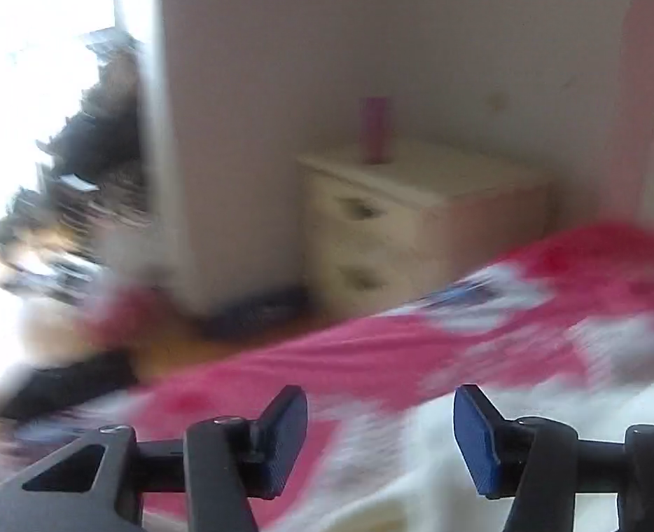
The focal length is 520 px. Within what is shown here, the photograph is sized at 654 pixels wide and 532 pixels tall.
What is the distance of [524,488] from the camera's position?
69 mm

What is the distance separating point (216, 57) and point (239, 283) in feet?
2.215

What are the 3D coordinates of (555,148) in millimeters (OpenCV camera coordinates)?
(541, -283, 1154)

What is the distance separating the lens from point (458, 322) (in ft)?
1.881

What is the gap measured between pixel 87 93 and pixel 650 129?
5.751 ft

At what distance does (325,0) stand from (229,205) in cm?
64.5

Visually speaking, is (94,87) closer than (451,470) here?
No

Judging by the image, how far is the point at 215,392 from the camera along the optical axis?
0.511 m

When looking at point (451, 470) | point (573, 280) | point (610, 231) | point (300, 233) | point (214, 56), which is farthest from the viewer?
point (300, 233)

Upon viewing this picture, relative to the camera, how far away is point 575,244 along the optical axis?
0.765m

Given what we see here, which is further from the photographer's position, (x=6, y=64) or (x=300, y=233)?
(x=6, y=64)

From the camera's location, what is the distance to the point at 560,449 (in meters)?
0.080

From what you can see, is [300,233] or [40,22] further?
[40,22]

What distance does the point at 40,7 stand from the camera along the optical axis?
7.131 feet

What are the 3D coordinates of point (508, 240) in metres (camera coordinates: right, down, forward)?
(0.388, -0.056, 1.082)

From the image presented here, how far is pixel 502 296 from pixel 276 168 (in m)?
1.001

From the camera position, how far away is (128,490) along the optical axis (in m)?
0.076

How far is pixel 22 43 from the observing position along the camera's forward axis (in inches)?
86.89

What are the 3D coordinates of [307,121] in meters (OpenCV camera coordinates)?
(-0.062, -0.411, 1.471)

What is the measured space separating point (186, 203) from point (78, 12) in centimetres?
164.7

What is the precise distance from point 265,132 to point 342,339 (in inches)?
39.54

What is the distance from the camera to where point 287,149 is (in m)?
1.487

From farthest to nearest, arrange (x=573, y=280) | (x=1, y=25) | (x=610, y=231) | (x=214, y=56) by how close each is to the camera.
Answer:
(x=1, y=25)
(x=214, y=56)
(x=610, y=231)
(x=573, y=280)
